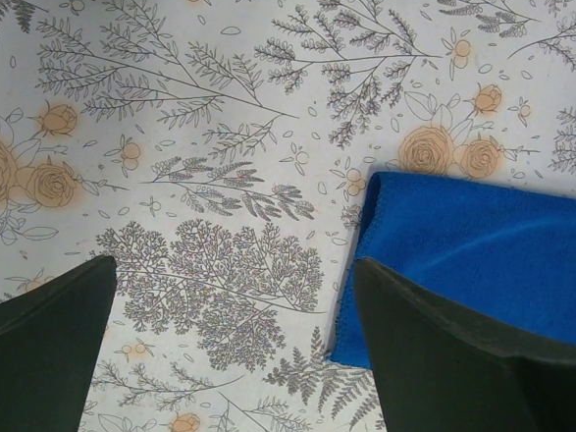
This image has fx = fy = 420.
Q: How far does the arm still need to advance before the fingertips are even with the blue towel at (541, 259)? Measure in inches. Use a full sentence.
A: Depth-wise, along the approach, the blue towel at (541, 259) lies in front of the fingers by 3.4 inches.
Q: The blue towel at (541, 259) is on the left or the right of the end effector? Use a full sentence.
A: Horizontally, the blue towel at (541, 259) is offset from the gripper to the right.
